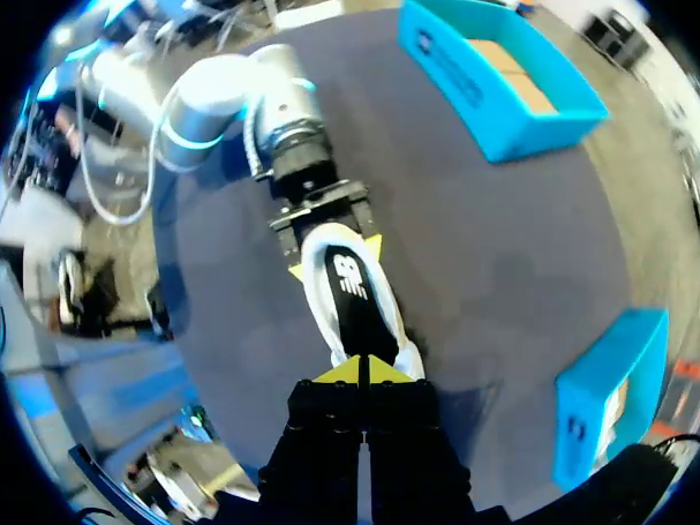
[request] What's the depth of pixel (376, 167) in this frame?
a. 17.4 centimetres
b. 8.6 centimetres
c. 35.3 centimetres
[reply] c
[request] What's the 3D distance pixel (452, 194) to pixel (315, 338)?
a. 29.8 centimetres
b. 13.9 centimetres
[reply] a
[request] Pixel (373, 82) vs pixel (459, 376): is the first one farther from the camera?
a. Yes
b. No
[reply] a
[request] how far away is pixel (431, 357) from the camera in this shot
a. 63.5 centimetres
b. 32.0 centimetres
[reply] b
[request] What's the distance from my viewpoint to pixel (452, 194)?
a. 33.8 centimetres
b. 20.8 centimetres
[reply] a
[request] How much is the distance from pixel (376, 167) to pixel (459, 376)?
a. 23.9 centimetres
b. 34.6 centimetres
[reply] b
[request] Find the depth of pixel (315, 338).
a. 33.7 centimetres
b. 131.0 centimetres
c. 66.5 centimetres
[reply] a
